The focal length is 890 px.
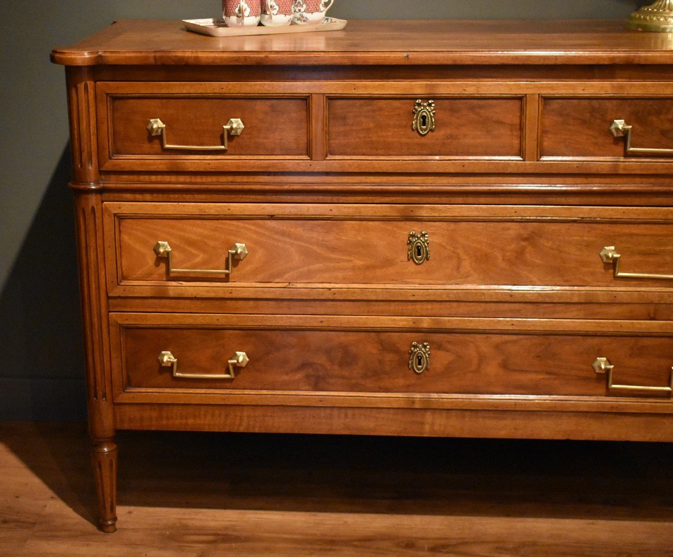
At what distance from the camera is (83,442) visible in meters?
2.57

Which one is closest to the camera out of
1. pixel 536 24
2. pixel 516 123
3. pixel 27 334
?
pixel 516 123

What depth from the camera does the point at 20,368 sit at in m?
2.71

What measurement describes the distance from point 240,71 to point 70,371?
1.30 m

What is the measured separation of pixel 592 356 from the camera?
195cm

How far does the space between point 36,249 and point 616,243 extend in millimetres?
1656

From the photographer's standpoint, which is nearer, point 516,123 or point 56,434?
point 516,123

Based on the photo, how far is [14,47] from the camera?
2457mm

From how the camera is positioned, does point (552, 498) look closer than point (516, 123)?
No

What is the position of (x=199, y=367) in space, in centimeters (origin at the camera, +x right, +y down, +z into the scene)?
(-31, 20, 200)

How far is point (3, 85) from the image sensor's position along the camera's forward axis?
2486 mm

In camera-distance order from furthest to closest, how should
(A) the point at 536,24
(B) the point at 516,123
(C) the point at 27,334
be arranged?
(C) the point at 27,334 → (A) the point at 536,24 → (B) the point at 516,123

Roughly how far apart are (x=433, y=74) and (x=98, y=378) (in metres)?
0.99

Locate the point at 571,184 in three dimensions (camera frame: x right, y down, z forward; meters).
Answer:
(0.49, -0.20, 1.85)

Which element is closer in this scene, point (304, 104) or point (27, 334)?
point (304, 104)

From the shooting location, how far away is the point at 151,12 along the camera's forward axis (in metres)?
2.43

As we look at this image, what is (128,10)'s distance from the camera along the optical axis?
7.95 feet

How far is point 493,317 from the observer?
194 centimetres

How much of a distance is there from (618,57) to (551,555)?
3.70ft

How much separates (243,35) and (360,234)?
21.4 inches

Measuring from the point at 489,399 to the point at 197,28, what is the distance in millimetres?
1078

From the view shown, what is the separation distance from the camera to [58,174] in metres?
2.55

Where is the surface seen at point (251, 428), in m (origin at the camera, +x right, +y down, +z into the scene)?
(-0.19, 0.34, 2.03)
